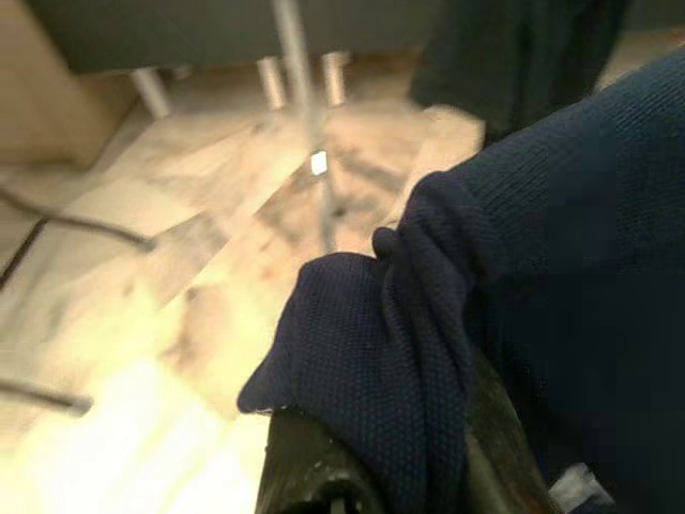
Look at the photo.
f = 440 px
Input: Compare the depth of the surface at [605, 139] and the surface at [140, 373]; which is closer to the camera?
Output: the surface at [605, 139]
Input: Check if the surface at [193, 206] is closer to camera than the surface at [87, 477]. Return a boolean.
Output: false
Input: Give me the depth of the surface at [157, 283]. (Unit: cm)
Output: 98.7 cm
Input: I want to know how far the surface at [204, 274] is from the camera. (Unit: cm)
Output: 98.5 cm
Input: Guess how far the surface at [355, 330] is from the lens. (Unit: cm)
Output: 6.4 cm
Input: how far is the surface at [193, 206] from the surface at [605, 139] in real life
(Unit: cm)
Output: 114.9 cm
